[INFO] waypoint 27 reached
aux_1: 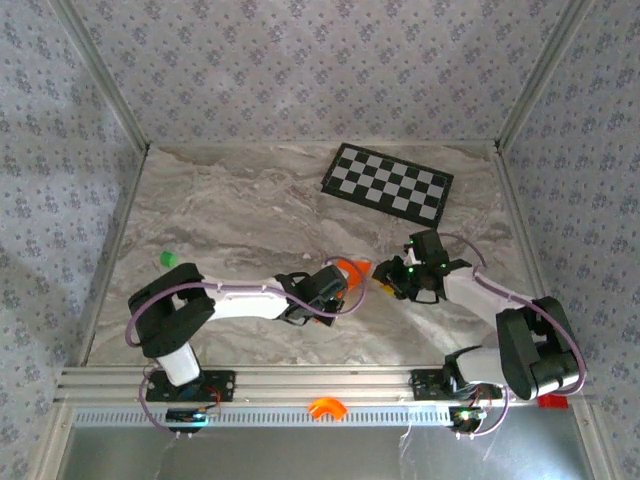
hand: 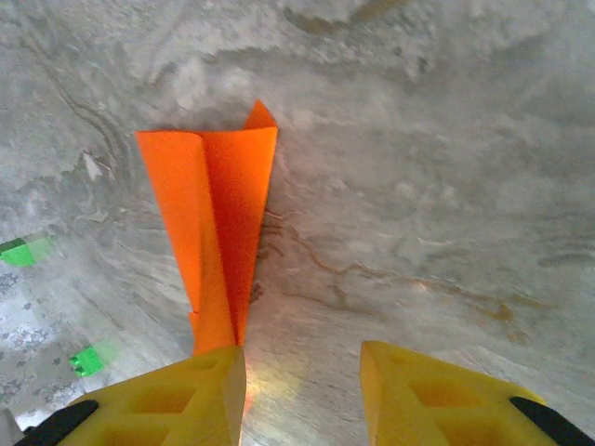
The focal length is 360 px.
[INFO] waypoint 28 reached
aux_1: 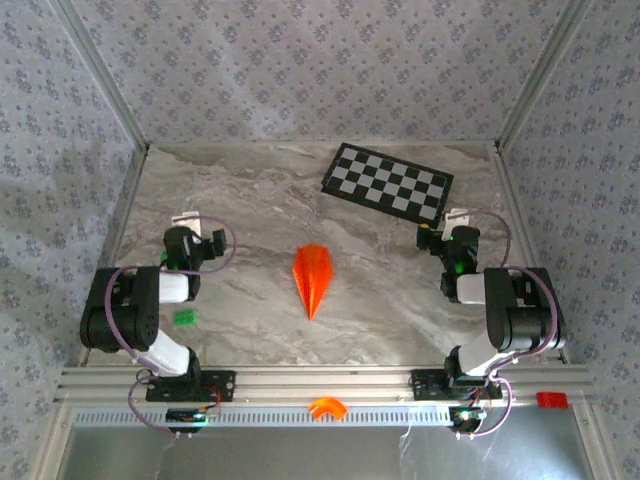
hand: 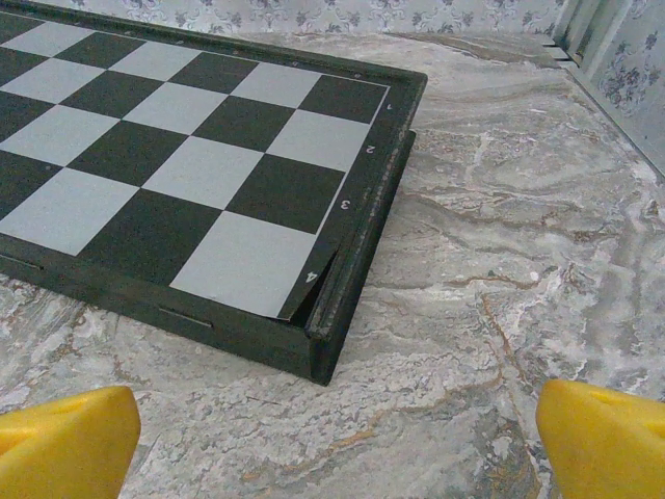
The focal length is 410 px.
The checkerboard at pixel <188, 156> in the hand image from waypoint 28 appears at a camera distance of 18.6 centimetres.
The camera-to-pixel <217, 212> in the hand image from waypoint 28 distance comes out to 16.4 centimetres.
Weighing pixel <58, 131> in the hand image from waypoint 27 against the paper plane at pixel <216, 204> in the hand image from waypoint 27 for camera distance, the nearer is the paper plane at pixel <216, 204> in the hand image from waypoint 27.
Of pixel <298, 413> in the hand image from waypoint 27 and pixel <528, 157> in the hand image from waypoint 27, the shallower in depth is pixel <528, 157> in the hand image from waypoint 27.
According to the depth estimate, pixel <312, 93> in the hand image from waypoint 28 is 22.4 centimetres from the camera.
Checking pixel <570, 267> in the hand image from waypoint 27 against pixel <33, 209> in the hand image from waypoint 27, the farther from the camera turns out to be pixel <33, 209> in the hand image from waypoint 27.
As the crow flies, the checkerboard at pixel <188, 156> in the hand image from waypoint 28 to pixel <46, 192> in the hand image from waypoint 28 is 5.9 centimetres.
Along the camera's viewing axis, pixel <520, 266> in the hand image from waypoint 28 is 20.3 centimetres out.
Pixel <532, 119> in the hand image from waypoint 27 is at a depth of 7.2 centimetres.
